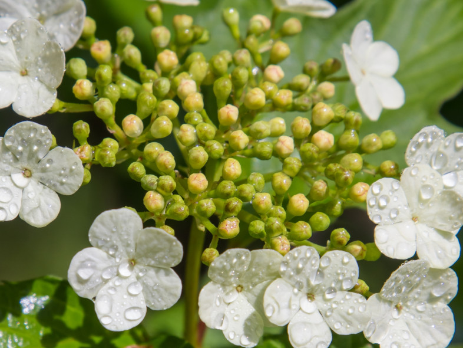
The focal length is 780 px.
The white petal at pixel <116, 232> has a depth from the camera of 12.8 cm.
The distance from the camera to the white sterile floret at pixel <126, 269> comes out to 13.2 cm.
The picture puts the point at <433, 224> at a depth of 13.6 cm.
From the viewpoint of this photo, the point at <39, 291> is 15.3 cm away.
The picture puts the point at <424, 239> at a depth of 13.5 cm.
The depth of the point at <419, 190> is 13.4 cm.
